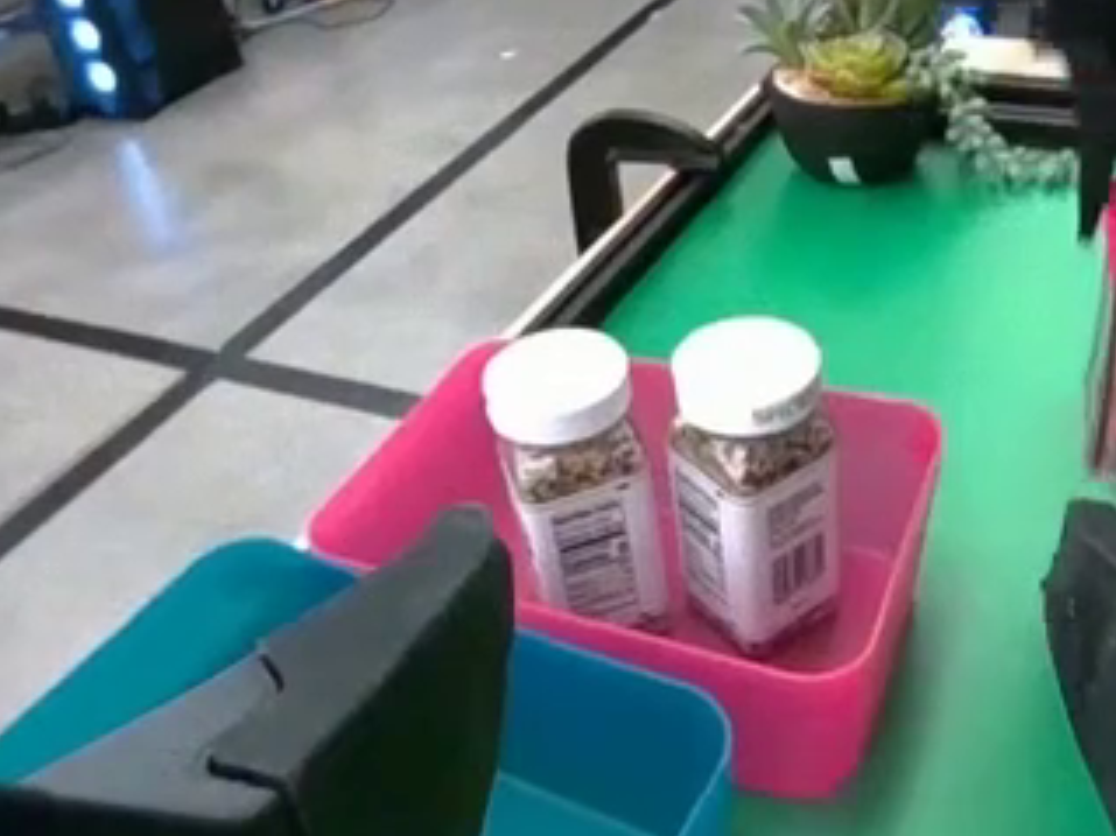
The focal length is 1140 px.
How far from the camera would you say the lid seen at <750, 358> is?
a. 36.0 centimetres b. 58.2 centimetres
a
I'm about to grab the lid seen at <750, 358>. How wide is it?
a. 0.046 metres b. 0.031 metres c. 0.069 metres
a
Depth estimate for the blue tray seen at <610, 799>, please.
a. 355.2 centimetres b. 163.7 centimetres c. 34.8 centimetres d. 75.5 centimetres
c
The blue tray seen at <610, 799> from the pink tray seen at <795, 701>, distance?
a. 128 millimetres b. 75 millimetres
b
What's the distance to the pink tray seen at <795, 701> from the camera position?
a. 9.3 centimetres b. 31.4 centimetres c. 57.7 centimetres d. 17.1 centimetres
b
